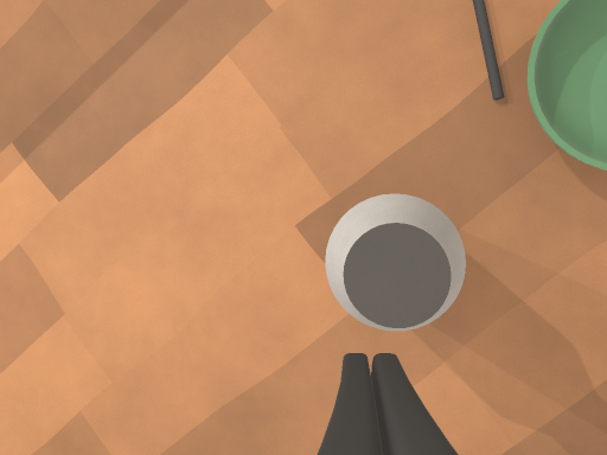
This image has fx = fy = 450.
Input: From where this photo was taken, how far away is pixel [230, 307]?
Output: Roughly 0.277 m.
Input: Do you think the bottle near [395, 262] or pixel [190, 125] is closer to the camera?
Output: Looks like the bottle near [395, 262].
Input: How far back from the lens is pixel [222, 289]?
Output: That's 0.278 m.
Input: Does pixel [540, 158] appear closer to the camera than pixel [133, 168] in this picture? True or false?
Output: true
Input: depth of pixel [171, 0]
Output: 0.281 m.
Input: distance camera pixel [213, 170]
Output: It's about 0.278 m away.
